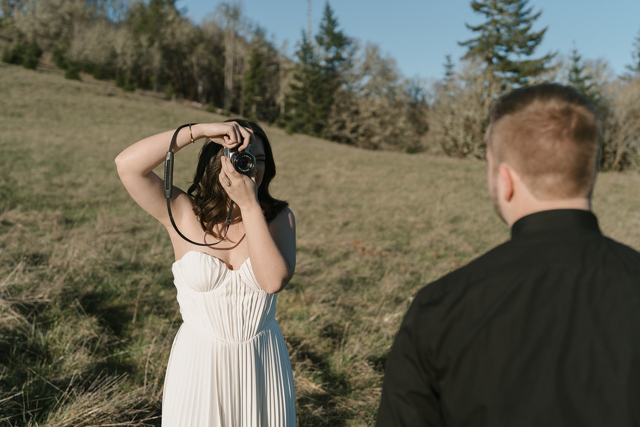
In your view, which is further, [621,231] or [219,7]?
[219,7]

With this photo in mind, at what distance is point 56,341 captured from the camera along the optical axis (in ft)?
10.7

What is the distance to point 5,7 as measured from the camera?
47.0 meters

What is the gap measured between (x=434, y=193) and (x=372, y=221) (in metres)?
4.77

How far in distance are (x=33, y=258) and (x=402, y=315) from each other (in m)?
4.34

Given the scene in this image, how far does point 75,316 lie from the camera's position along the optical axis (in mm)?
3611

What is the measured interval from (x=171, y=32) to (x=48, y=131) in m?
33.4

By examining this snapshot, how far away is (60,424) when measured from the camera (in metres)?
2.37

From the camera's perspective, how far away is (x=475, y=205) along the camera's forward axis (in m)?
12.6

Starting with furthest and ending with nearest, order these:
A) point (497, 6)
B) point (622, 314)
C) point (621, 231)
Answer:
point (497, 6), point (621, 231), point (622, 314)

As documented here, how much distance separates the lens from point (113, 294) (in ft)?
14.1

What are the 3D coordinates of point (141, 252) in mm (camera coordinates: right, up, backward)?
(-2530, -554, -5809)

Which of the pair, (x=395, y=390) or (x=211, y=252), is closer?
(x=395, y=390)

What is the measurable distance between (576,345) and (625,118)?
30.7 metres

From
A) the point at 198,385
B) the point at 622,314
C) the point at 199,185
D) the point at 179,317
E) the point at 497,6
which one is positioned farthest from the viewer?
the point at 497,6

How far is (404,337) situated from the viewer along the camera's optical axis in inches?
39.3

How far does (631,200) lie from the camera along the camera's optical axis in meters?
14.5

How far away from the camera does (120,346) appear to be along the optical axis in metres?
3.47

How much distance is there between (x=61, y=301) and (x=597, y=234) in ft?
13.9

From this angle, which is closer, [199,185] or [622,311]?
[622,311]

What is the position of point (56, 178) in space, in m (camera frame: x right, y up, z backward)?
(-6.34, 0.85, -9.90)

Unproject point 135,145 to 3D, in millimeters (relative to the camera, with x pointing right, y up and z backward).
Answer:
(-876, 324, -1946)

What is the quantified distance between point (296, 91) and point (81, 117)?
76.2 feet
